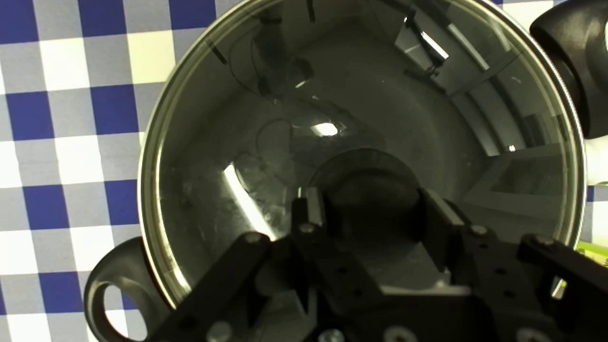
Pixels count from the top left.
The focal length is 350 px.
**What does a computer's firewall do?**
It filters network traffic.

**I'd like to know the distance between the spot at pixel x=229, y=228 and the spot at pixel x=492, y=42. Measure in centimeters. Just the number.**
17.9

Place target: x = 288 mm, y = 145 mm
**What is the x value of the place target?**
The x value of the place target is 288 mm.

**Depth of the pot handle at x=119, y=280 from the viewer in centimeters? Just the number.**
22.8

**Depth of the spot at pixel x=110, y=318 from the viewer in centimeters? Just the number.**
35.3

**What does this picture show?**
It shows a pot with a clear lid and dark handles on a checked cloth, seen from above with a black gripper in front of it.

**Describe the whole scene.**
A round pot with a shiny transparent lid fills most of the view, with black handles at its sides. It sits on a blue, white and grey checked cloth. A dark mechanical gripper reaches in from the bottom, and lights and other shapes are reflected in the lid.

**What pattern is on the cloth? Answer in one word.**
Checked

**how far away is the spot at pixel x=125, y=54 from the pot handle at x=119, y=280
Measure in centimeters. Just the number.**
19.7

